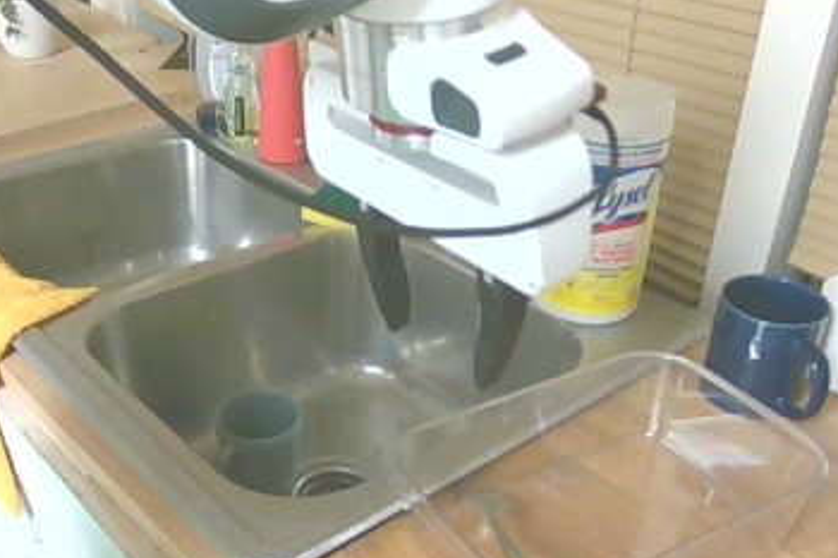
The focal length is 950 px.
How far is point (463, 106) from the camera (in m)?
0.419
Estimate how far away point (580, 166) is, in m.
0.440
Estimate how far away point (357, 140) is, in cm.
52.9
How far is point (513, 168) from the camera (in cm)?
42.4
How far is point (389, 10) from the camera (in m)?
0.421
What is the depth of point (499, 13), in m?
0.434
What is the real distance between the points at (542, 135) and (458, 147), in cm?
3.9
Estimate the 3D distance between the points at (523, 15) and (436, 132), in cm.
6.8
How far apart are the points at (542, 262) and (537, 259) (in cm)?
0.3
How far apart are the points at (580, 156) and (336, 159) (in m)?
0.169
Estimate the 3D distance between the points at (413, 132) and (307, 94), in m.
0.109
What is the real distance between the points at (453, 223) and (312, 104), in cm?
12.6
